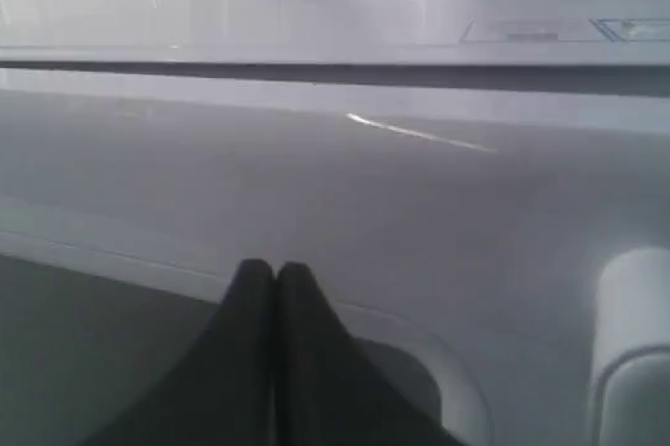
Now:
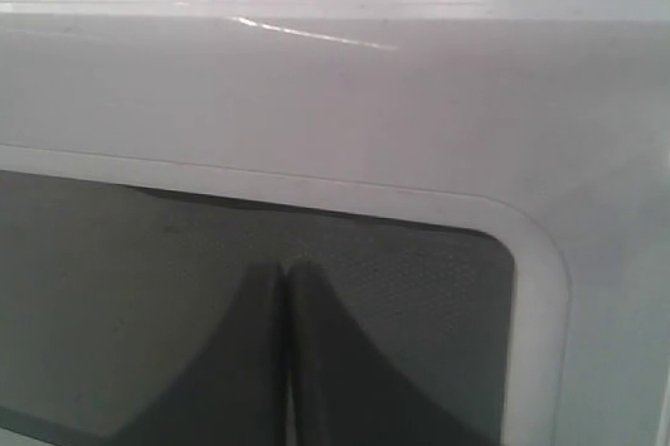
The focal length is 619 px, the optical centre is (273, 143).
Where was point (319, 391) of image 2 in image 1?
on the gripper
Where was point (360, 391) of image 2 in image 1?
on the gripper
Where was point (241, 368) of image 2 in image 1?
on the gripper
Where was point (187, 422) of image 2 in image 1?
on the gripper
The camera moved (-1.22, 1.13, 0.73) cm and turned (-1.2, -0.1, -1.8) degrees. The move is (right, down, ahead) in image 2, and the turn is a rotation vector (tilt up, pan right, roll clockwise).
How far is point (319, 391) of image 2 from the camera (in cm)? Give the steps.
Match in image 1: it moves with the camera, so can't triangulate
Estimated depth ≈ 7.7 cm
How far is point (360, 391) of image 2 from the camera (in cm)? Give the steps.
Match in image 1: it moves with the camera, so can't triangulate
Estimated depth ≈ 7.5 cm
